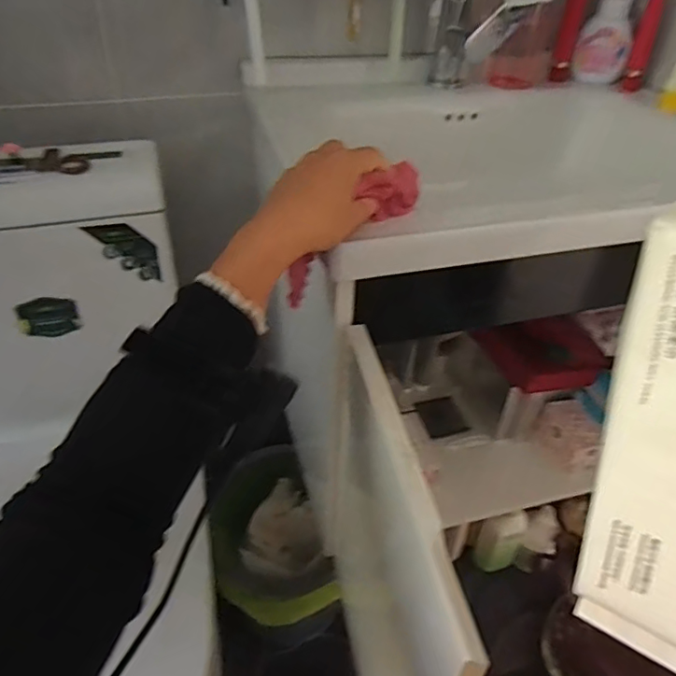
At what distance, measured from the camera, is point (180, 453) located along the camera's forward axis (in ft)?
1.211

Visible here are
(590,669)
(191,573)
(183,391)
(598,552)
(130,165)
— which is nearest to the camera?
(598,552)

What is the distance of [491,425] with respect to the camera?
92.4 centimetres

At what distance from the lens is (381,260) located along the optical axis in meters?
0.454

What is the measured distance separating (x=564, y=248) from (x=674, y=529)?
0.285 metres

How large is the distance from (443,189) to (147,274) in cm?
45.7

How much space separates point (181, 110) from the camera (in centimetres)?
82.8

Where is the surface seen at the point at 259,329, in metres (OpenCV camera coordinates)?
(-0.056, -0.007, 0.384)

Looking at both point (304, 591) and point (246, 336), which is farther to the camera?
point (304, 591)

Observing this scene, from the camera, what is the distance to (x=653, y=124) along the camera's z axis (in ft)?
2.476

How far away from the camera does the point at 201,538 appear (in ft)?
2.042

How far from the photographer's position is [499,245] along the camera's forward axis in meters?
0.475

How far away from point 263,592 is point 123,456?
0.534m

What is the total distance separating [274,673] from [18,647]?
2.543ft

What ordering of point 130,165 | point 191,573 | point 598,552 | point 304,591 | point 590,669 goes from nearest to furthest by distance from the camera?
point 598,552 → point 191,573 → point 130,165 → point 304,591 → point 590,669

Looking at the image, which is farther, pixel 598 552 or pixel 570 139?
pixel 570 139

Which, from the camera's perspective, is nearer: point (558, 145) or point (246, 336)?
point (246, 336)

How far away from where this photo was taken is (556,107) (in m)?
0.793

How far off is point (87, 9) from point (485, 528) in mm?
1066

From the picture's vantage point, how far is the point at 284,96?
73.6 cm

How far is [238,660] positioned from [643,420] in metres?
0.892

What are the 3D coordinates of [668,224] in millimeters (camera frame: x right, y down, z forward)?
(139, -48, 231)

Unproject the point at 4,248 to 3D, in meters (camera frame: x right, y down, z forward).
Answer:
(-0.408, -0.110, 0.653)
